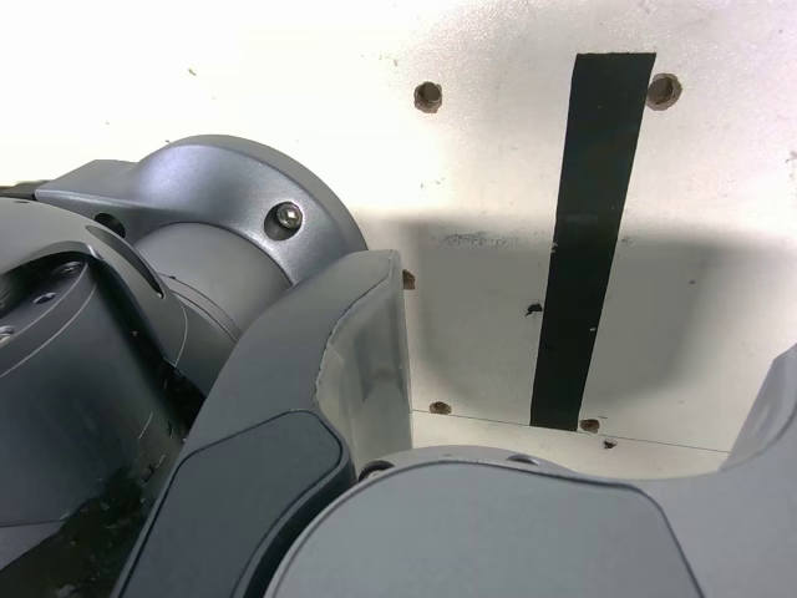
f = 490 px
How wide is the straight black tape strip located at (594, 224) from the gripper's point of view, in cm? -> 2.0 cm
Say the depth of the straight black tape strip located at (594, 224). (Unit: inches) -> 6.2 in
